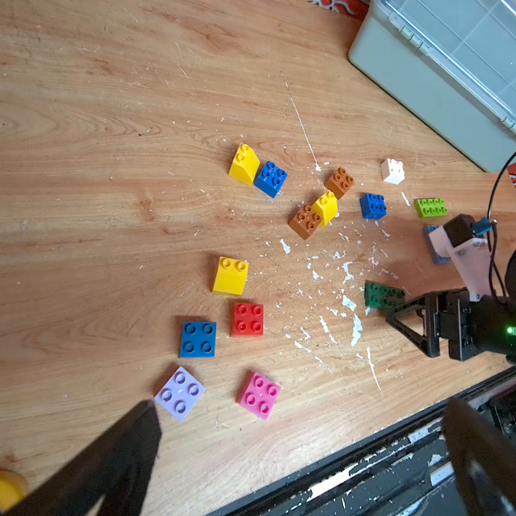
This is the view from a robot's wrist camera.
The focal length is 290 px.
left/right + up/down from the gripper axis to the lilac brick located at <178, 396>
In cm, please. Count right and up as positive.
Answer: (-10.8, -13.9)
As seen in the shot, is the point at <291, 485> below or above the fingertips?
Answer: below
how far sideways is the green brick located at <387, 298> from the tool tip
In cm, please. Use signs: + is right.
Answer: +12.6
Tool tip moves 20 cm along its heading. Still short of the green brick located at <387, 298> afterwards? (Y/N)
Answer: Y
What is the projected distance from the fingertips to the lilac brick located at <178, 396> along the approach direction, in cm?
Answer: 11.3
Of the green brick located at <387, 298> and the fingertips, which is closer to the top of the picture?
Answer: the green brick located at <387, 298>
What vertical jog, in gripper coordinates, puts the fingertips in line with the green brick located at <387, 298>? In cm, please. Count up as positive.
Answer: -15.4
